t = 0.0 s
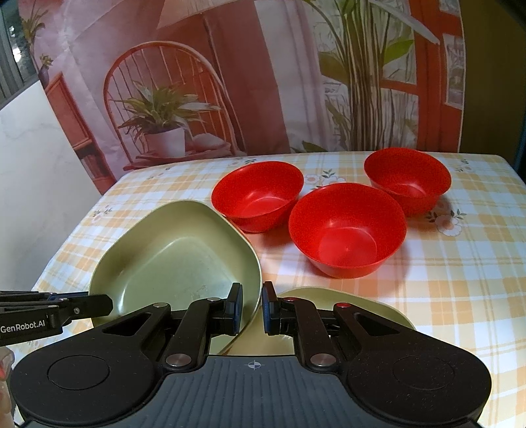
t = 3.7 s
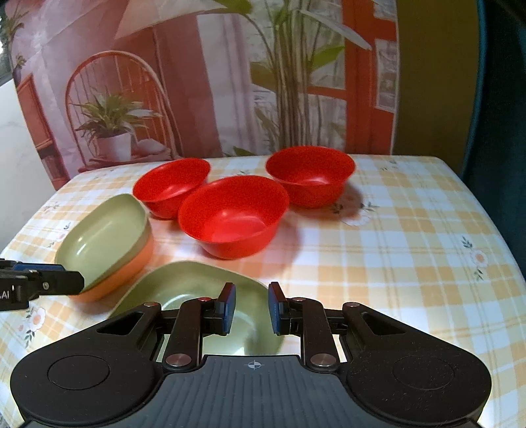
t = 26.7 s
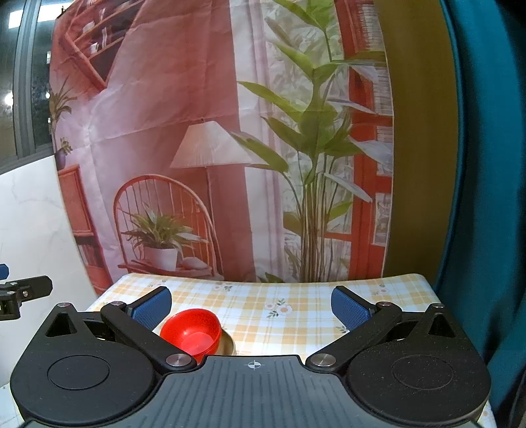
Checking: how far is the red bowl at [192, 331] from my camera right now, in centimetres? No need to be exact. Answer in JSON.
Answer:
{"answer_cm": 47}
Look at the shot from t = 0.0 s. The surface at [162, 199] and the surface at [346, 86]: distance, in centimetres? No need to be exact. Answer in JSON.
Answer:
{"answer_cm": 43}
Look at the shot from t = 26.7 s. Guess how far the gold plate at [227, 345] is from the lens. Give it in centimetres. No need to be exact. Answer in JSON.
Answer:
{"answer_cm": 43}
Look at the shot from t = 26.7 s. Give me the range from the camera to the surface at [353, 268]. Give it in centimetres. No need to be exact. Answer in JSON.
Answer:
{"answer_cm": 68}
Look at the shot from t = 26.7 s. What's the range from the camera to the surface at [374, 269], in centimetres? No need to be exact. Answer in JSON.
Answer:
{"answer_cm": 67}
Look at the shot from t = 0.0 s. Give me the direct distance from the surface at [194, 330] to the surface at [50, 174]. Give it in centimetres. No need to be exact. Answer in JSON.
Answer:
{"answer_cm": 122}
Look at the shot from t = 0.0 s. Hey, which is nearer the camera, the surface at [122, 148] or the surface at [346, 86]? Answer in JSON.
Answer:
{"answer": "surface at [346, 86]"}
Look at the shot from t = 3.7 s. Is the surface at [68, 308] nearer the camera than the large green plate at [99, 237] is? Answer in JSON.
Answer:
{"answer": true}
